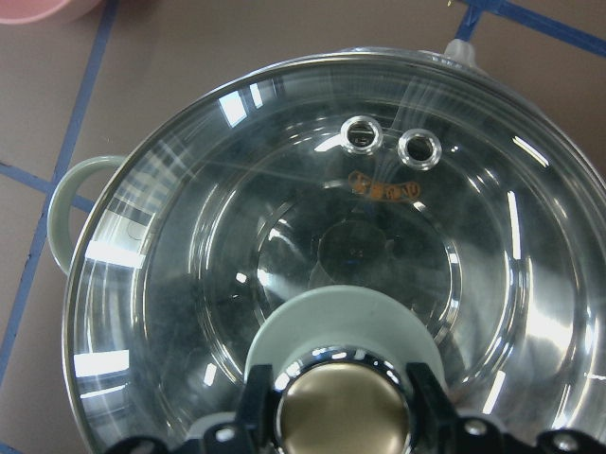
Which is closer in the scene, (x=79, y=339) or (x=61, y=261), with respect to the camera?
(x=79, y=339)

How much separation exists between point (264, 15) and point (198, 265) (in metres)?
0.182

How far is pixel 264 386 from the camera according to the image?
13.8 cm

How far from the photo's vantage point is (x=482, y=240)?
24.3cm

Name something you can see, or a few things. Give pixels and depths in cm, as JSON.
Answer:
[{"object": "tan lid knob", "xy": [346, 416], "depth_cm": 13.1}]

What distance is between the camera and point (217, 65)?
316mm

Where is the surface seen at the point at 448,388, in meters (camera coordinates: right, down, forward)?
(0.082, 0.096, 0.256)

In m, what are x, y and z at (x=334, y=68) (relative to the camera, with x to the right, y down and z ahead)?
(0.011, -0.066, 0.187)

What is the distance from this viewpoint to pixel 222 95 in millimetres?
187

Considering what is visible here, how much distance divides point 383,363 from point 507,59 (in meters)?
0.244

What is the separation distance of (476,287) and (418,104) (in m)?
0.114

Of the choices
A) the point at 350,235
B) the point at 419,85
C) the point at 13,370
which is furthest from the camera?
the point at 13,370

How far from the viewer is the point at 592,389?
18.5 centimetres

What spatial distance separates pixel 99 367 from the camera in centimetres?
19.8

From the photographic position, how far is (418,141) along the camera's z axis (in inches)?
8.87

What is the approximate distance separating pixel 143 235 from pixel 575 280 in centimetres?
20.0

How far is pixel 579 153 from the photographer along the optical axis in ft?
0.562

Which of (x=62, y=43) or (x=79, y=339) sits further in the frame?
(x=62, y=43)
